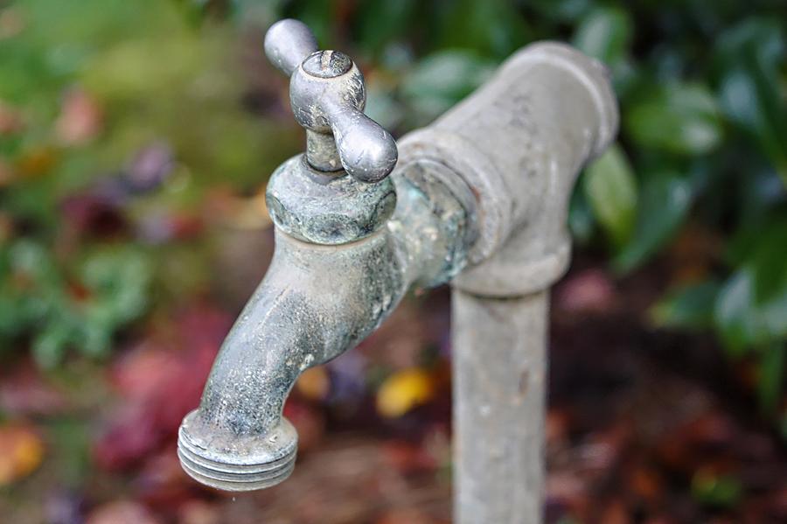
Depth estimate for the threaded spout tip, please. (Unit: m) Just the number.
0.371
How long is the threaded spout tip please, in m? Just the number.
0.028
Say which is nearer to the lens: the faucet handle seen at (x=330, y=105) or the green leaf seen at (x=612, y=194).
faucet handle
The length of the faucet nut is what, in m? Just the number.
0.030
